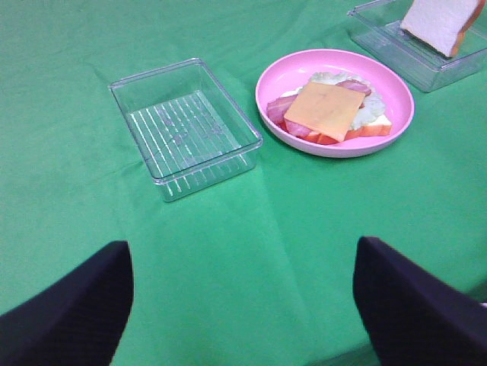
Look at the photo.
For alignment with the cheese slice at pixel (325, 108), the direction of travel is right.
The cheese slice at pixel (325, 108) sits 49 cm from the camera.
